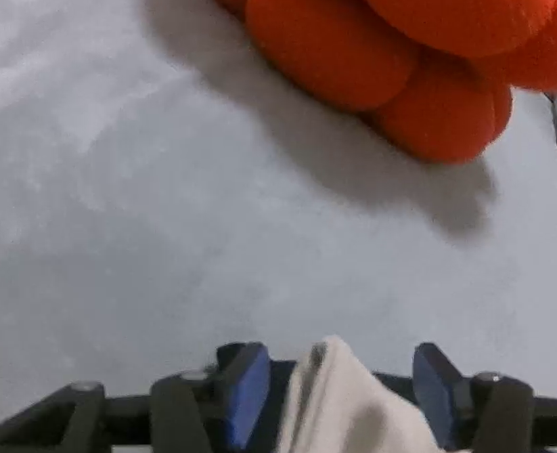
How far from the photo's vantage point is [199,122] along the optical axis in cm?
28.3

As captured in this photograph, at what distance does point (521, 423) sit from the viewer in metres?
0.08

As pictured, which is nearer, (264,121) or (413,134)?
(264,121)

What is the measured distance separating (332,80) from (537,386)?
0.27 meters

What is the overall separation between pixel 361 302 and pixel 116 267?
0.13m

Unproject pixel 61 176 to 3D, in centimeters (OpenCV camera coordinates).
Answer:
(-9.3, -2.1, 20.3)

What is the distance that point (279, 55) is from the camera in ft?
1.20

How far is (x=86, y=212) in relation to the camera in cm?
20.0

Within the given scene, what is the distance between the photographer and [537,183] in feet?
2.04

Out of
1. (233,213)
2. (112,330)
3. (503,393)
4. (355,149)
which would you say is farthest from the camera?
(355,149)

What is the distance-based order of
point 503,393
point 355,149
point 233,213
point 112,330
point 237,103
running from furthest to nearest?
point 355,149, point 237,103, point 233,213, point 112,330, point 503,393

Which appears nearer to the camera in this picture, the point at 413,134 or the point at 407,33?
the point at 407,33

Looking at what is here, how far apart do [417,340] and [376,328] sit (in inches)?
1.15

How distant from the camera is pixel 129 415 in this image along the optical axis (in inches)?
3.59

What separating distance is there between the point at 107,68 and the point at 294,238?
143 mm

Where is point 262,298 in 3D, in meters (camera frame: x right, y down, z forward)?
(-0.008, 0.032, 0.227)

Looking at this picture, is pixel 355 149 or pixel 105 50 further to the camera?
pixel 355 149

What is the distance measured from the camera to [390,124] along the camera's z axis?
400 mm

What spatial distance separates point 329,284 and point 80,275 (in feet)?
0.42

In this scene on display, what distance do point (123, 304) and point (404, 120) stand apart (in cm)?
28.5

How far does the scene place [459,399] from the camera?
0.322 ft

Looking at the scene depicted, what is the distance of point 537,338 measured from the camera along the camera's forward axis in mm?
350

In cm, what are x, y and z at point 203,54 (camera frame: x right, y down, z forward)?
(-5.4, -11.8, 33.5)
